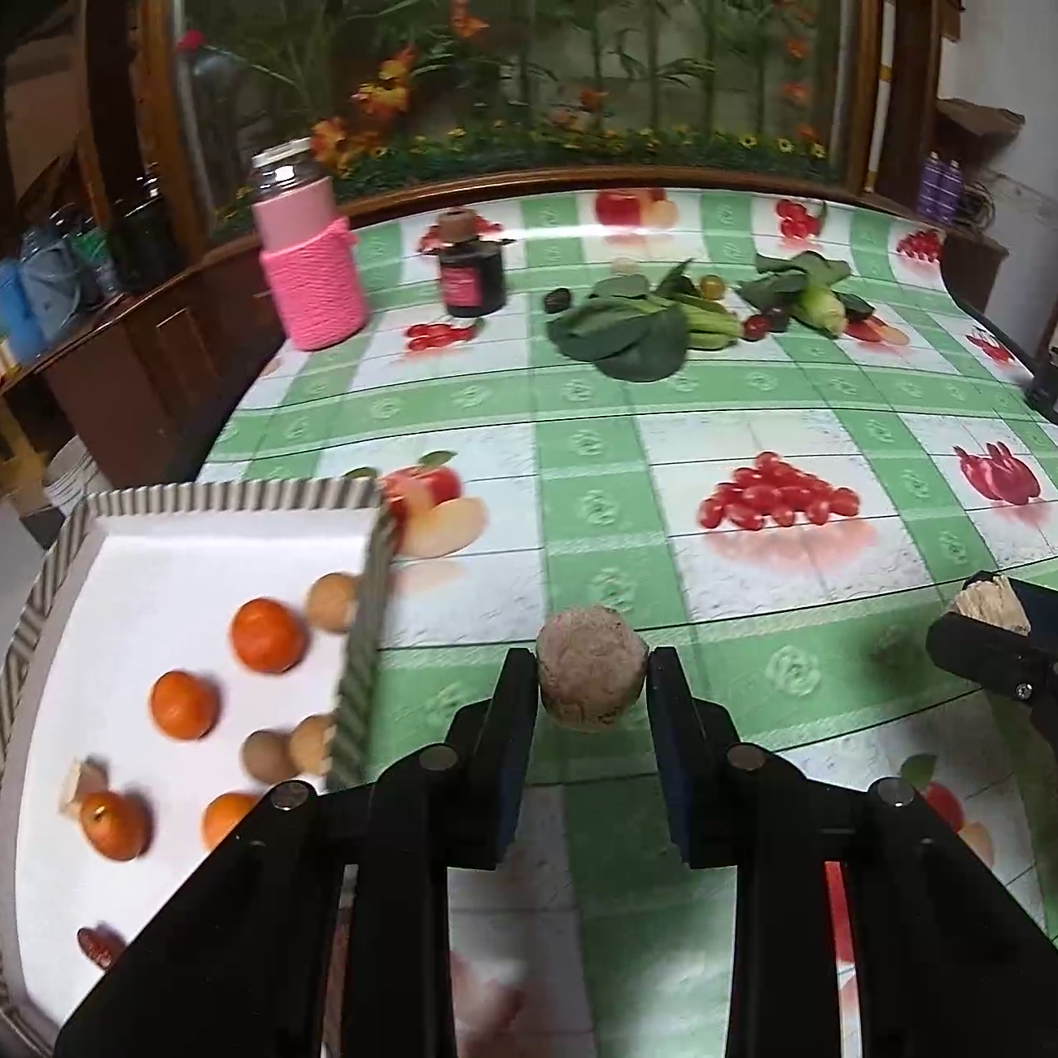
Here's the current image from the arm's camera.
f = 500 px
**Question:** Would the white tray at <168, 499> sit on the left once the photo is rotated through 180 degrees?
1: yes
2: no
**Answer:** 2

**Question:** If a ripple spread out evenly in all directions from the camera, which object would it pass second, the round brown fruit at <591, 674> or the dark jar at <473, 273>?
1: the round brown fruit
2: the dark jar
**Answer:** 2

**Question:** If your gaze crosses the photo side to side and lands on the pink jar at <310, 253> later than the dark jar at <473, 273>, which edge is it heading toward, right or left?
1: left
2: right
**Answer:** 1

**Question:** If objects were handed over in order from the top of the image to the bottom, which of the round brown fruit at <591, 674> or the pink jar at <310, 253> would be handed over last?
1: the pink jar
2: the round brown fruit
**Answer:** 2

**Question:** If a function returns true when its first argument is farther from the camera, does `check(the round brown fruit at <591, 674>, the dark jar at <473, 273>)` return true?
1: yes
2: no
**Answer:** 2

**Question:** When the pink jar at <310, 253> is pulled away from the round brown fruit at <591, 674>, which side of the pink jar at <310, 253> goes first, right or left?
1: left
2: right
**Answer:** 1

